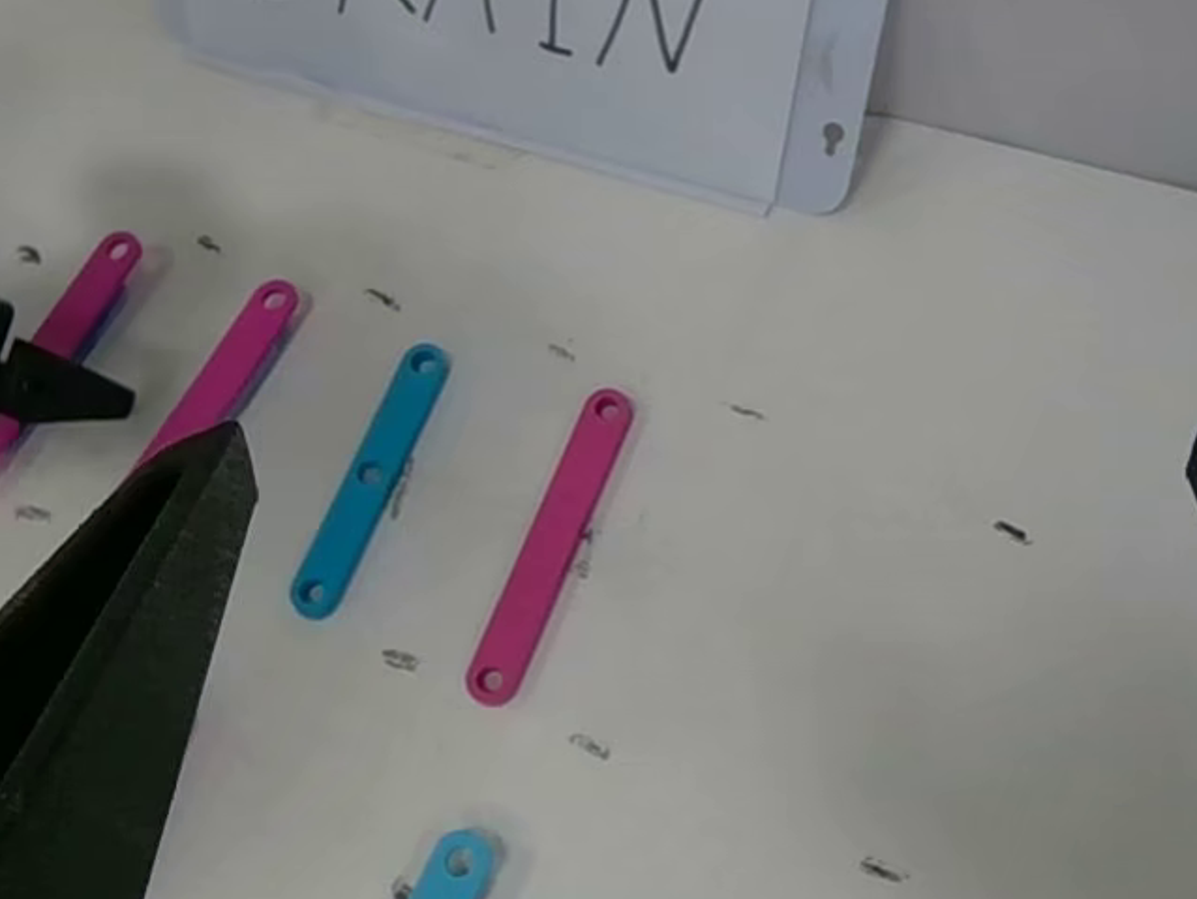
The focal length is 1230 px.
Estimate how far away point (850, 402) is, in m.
0.46
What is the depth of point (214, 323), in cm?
51.6
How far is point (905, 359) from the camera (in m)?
0.47
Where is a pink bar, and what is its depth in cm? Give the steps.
Position in the image: (565, 515)
Edges: (483, 703), (616, 391)
Span in pixels = √((616 − 483)² + (703 − 391)²) = 339 px
Actual span ≈ 12.9 cm
Depth = focal length × actual span / span in pixels = 1230 × 12.9 / 339 = 46.8 cm
